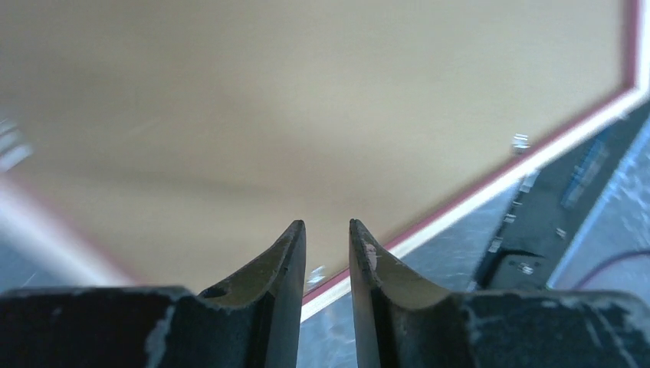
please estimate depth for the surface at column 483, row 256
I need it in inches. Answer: 13.3 inches
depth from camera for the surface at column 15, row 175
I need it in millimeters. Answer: 179 millimeters
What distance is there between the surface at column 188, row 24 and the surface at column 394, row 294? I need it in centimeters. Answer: 17.6 centimeters
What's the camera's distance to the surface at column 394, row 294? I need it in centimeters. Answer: 7.0 centimeters
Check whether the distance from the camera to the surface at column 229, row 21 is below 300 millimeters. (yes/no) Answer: yes
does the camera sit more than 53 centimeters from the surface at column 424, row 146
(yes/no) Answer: no
